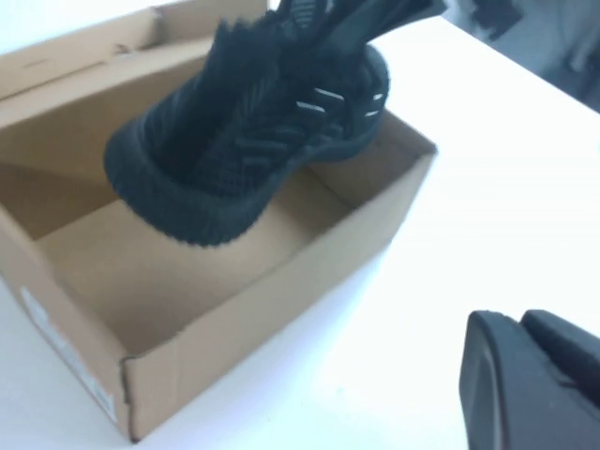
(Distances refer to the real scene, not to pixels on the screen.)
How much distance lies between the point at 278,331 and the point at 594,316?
0.315m

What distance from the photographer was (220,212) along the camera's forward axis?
0.326 m

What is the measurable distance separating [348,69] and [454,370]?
0.929 feet

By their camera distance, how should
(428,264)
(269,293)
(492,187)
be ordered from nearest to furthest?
(269,293) < (428,264) < (492,187)

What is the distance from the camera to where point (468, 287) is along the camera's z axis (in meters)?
0.555

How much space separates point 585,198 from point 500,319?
643mm

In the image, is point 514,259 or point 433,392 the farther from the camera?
point 514,259

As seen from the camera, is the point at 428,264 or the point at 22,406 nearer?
the point at 22,406

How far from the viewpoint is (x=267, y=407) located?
0.446m

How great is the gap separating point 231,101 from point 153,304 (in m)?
0.227

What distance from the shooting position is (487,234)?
60.5 cm

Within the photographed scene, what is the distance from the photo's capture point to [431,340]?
0.509m

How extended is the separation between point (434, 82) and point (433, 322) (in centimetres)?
38.2

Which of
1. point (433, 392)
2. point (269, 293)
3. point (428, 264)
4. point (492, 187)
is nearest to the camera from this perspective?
point (269, 293)

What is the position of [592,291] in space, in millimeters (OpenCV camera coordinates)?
(299, 54, 581)

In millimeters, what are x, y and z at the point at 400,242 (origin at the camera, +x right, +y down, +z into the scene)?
(106, 5, 577)

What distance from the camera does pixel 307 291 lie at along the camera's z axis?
1.512 ft

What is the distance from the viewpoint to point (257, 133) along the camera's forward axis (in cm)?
32.8

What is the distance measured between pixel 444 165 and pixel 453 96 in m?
0.143

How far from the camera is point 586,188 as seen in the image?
0.685m

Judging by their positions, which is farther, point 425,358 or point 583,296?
point 583,296

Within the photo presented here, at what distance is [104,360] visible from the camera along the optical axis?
1.104 feet

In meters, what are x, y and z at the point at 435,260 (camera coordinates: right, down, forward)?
(0.139, 0.023, 0.570)
